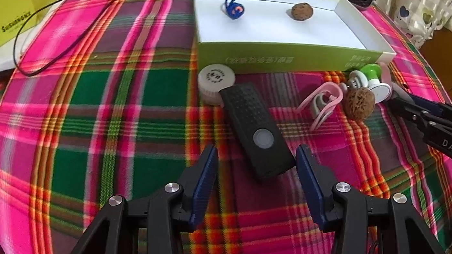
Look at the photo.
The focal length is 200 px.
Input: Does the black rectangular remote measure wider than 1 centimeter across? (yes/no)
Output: Yes
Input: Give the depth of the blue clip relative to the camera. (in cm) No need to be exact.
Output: Roughly 21 centimeters.
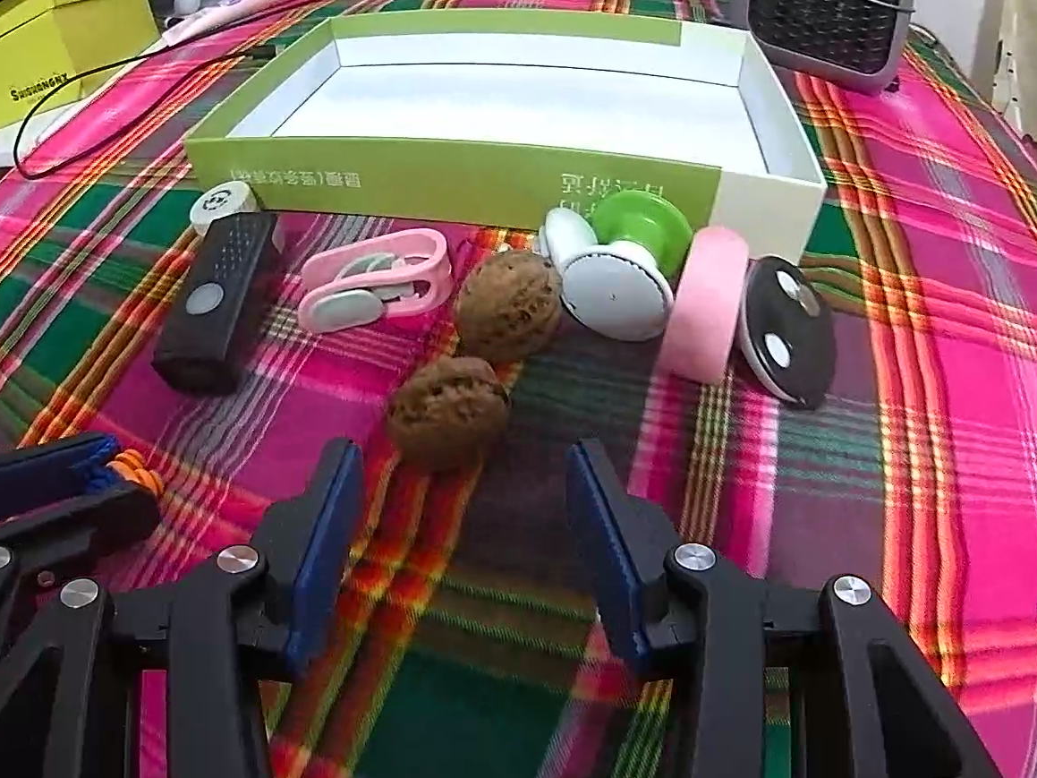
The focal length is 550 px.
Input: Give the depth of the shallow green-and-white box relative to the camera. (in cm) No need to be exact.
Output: Roughly 26 centimeters.
